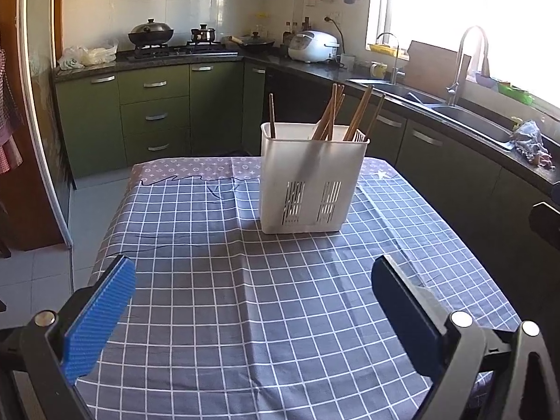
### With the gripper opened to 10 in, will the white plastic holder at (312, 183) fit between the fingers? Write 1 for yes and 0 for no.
1

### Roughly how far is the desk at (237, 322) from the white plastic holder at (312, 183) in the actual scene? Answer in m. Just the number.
0.207

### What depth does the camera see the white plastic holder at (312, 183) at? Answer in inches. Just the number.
15.4

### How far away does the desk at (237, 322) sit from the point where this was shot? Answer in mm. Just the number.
299

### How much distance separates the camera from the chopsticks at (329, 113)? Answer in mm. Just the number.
338

